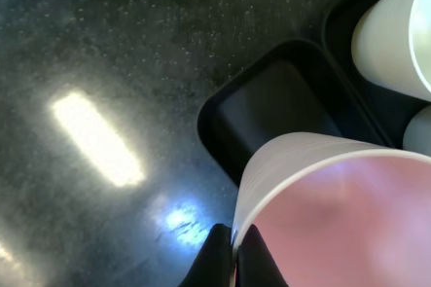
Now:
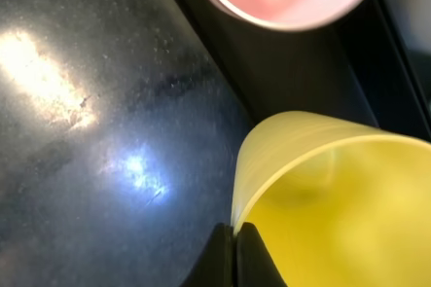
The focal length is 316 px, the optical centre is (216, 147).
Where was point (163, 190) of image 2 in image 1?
out of view
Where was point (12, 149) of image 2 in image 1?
[102, 279]
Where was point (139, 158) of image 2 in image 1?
hidden
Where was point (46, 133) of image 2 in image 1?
[128, 266]
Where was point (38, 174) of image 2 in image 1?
out of view
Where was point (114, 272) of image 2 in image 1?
out of view
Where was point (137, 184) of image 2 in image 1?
out of view
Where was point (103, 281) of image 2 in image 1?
out of view
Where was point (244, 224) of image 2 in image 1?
on the gripper
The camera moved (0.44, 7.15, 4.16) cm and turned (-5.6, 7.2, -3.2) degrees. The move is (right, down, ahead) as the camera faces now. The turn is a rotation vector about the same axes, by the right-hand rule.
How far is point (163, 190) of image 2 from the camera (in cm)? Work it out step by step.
Same point in image 1: out of view, so can't triangulate
Depth ≈ 21.9 cm
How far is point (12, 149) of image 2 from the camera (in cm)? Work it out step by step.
Same point in image 1: (102, 279)
Lens distortion: small
With the camera's turn undone = (102, 279) rotated by (5.6, -7.2, 3.2) degrees = (53, 243)
Parallax in y = 243 - 149 = 94 px
Pixels from centre = 243 - 147 = 96 px
Depth = (focal length × move down - pixels from centre × move ahead) / parallax = (316 × 7.15 - 96 × 4.16) / 94 = (2259.4 - 399.36) / 94 = 1860.04 / 94 = 19.8 cm
